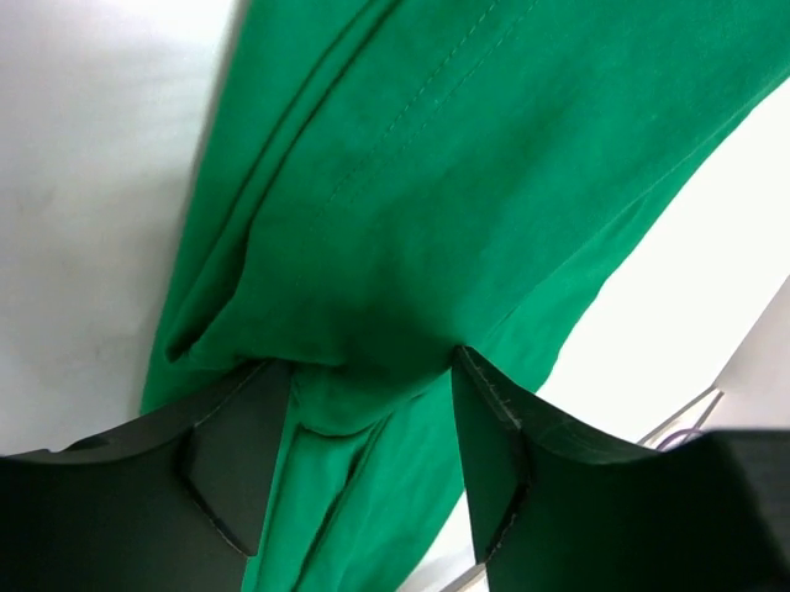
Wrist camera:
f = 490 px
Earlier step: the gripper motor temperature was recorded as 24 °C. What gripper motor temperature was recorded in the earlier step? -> The recorded gripper motor temperature was 24 °C.
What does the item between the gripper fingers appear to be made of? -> It appears to be made of soft woven or knitted fabric.
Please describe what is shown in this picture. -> Two dark gripper fingers are positioned around a bunched fold of green fabric that lies on a pale, smooth surface.
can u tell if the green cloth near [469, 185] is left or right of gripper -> Right, as far as I can tell.
